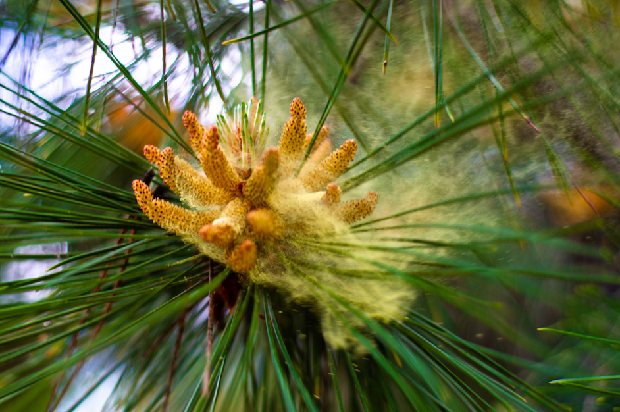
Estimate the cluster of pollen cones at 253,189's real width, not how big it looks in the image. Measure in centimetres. 7.3 cm
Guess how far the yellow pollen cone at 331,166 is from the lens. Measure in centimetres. 14.5 cm
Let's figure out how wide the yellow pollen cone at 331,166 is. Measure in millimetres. 7 mm
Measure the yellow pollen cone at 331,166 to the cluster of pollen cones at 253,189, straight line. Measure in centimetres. 2.7 cm
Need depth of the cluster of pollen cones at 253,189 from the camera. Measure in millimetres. 133 mm
